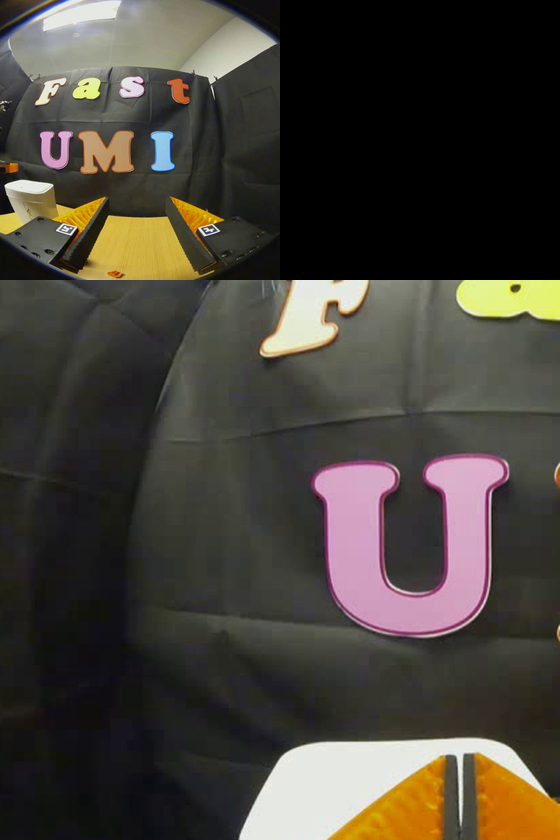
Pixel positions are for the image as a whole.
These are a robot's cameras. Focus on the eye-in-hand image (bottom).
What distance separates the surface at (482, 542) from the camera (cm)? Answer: Looks like 53.2 cm.
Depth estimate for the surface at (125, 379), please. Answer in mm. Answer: The camera is 805 mm from the surface at (125, 379).
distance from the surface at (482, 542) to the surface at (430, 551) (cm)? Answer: Roughly 8.2 cm.
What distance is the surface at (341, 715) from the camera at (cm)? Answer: 67.5 cm.
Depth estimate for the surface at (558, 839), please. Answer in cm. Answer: About 6.8 cm from the camera.
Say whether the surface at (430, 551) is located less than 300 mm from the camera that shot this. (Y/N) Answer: N
